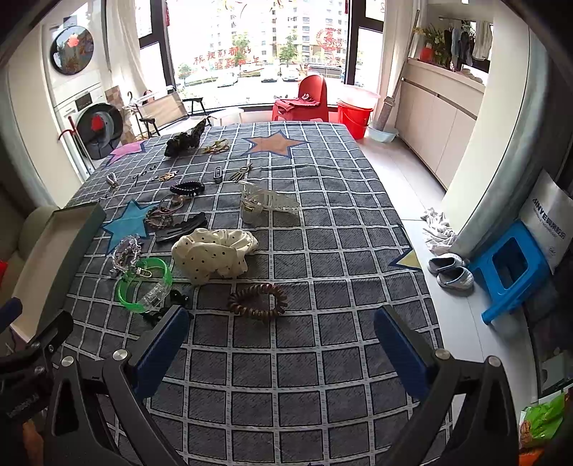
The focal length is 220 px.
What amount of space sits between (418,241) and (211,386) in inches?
46.54

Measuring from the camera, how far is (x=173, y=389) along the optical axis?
163 mm

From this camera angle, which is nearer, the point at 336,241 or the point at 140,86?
the point at 336,241

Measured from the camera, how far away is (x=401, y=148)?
1.665 metres

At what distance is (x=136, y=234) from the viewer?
292 millimetres

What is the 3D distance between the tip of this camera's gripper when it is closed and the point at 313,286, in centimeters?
11.4

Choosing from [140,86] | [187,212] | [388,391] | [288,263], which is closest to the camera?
[388,391]

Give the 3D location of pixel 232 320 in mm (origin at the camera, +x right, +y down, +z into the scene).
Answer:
(-49, 78, 213)

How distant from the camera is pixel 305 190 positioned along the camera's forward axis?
0.345 m

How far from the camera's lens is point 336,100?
1639 mm

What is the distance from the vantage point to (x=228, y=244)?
0.252 metres

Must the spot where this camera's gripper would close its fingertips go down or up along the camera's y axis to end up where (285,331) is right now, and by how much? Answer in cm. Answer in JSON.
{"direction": "down", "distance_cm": 4.9}

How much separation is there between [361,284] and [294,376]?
0.125 m

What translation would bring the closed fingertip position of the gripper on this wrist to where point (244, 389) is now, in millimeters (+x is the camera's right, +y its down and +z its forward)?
(-34, 96, 40)

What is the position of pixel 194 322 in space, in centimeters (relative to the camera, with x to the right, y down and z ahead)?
(-9.1, 8.3, 21.1)

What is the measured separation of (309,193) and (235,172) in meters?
0.145

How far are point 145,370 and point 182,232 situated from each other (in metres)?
0.249

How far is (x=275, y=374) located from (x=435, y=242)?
1.192m

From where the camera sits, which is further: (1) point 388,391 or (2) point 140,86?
(2) point 140,86

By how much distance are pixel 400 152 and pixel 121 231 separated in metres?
2.029

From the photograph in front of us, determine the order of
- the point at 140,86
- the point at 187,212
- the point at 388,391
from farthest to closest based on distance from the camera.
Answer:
the point at 140,86 > the point at 187,212 > the point at 388,391

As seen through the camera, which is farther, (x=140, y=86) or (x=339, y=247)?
(x=140, y=86)

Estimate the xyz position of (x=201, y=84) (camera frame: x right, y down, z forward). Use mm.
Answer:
(-781, -1581, 1645)

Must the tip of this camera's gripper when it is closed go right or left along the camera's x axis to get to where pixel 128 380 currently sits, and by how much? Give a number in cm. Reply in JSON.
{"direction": "left", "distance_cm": 5.6}

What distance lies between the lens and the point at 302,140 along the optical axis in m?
0.472

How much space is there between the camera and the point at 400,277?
0.235 m

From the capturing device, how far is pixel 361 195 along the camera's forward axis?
0.339 metres
